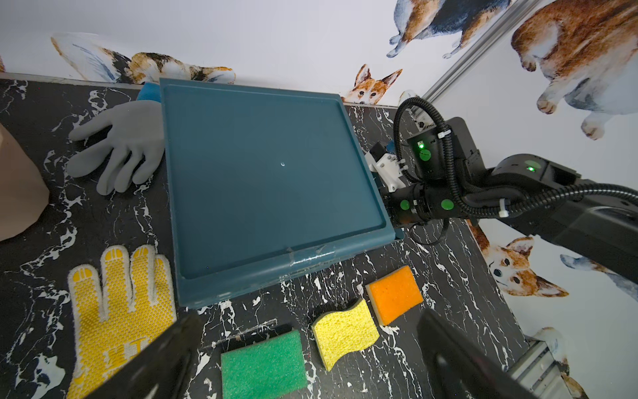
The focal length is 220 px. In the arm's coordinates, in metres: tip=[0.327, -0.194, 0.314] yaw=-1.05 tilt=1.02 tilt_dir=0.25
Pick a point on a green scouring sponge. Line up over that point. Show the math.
Green scouring sponge: pixel (262, 369)
Going straight down, the gripper lands at: (233, 323)
Offset right in the picture ≈ 0.047 m
Offset up in the picture ≈ -0.053 m
Picture right, in the arm's axes = (cos(yaw), sin(yaw)) = (cos(-1.05), sin(-1.05)) = (0.498, -0.867)
Picture up, in the arm's axes = (-sin(yaw), cos(yaw)) = (0.867, 0.498)
Move = offset right · picture right + offset up · picture up = 0.047 · (0.498, -0.867) + (-0.053) · (0.867, 0.498) = (-0.023, -0.067) m
Goal = tip + move = (0.327, -0.194) + (-0.023, -0.067) = (0.304, -0.261) m
Length of the move = √((-0.023)² + (-0.067)²) = 0.071 m
Lined up before moving (within 0.02 m)? 0.071 ≥ 0.02, so no
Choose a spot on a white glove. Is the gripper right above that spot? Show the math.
White glove: pixel (136, 133)
Going straight down, the gripper lands at: (233, 323)
Offset right in the picture ≈ -0.198 m
Offset up in the picture ≈ 0.260 m
Picture right, in the arm's axes = (cos(yaw), sin(yaw)) = (cos(-1.05), sin(-1.05)) = (0.498, -0.867)
Picture up, in the arm's axes = (-sin(yaw), cos(yaw)) = (0.867, 0.498)
Move = offset right · picture right + offset up · picture up = -0.198 · (0.498, -0.867) + 0.260 · (0.867, 0.498) = (0.127, 0.301) m
Goal = tip + move = (0.327, -0.194) + (0.127, 0.301) = (0.454, 0.107) m
Length of the move = √(0.127² + 0.301²) = 0.327 m
Lined up (within 0.02 m)? 0.327 ≥ 0.02, so no
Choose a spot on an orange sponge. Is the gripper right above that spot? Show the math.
Orange sponge: pixel (395, 294)
Going straight down, the gripper lands at: (233, 323)
Offset right in the picture ≈ 0.297 m
Offset up in the picture ≈ 0.046 m
Picture right, in the arm's axes = (cos(yaw), sin(yaw)) = (cos(-1.05), sin(-1.05)) = (0.498, -0.867)
Picture up, in the arm's axes = (-sin(yaw), cos(yaw)) = (0.867, 0.498)
Move = offset right · picture right + offset up · picture up = 0.297 · (0.498, -0.867) + 0.046 · (0.867, 0.498) = (0.188, -0.235) m
Goal = tip + move = (0.327, -0.194) + (0.188, -0.235) = (0.515, -0.429) m
Length of the move = √(0.188² + (-0.235)²) = 0.301 m
Lined up (within 0.02 m)? 0.301 ≥ 0.02, so no
